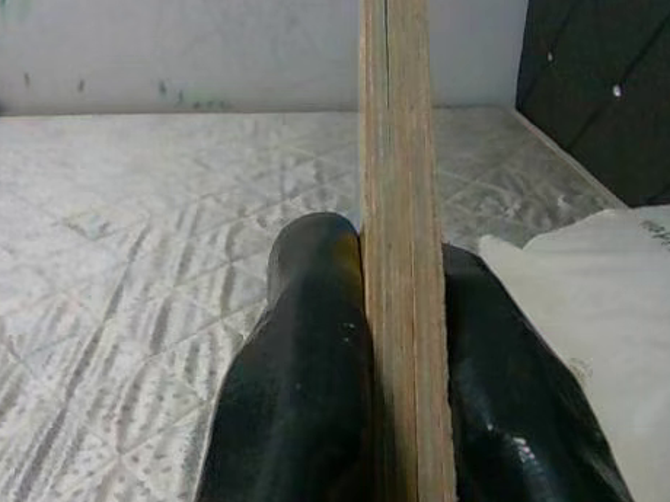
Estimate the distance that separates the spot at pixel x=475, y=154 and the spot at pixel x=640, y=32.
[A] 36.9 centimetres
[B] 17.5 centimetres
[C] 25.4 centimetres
A
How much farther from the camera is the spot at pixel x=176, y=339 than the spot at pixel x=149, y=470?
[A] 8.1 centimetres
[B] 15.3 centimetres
B
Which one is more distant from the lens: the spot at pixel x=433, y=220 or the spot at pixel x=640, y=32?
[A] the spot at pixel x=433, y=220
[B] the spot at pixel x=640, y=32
B
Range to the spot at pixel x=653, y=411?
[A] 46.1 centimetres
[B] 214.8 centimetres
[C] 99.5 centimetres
A
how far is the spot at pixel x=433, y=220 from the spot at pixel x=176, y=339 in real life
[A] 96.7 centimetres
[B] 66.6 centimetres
B
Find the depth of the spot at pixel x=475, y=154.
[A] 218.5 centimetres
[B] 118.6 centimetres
B
